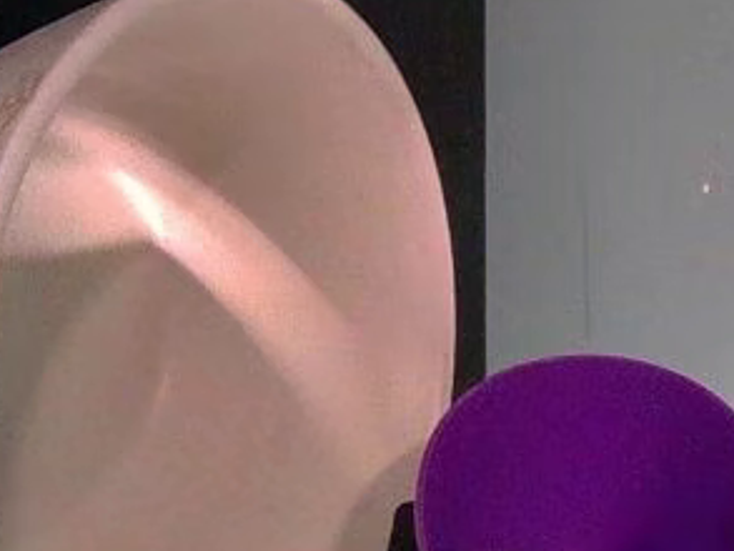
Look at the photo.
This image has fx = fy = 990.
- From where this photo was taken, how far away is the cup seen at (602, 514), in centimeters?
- 16.9 cm
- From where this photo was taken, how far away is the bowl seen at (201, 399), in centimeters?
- 24.4 cm
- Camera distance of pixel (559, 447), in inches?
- 6.5 in
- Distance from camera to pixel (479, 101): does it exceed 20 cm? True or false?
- true
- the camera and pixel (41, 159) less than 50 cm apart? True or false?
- true
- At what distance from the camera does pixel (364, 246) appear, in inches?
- 9.2 in
